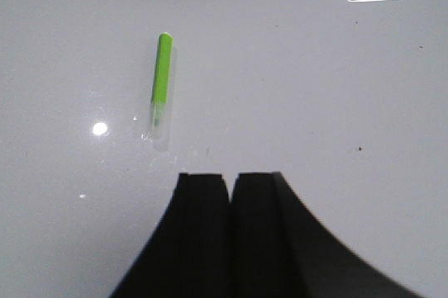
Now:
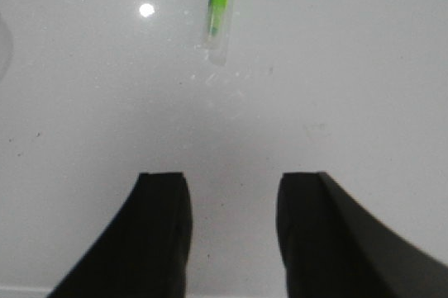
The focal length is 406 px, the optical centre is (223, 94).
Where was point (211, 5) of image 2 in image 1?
[153, 101]
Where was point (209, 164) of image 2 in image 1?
hidden
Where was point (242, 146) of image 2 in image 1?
hidden
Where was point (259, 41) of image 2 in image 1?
[196, 128]
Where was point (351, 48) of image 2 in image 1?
[272, 128]
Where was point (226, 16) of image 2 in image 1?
[166, 111]
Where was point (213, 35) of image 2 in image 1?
[156, 125]
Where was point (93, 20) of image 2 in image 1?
[49, 122]
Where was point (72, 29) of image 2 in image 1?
[29, 132]
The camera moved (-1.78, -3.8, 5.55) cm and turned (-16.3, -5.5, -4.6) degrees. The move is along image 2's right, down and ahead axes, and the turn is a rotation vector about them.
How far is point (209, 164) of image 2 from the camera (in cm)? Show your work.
Match in image 1: hidden, so can't triangulate
Depth ≈ 32.6 cm
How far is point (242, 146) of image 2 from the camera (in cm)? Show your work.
Match in image 1: hidden, so can't triangulate
Depth ≈ 32.9 cm
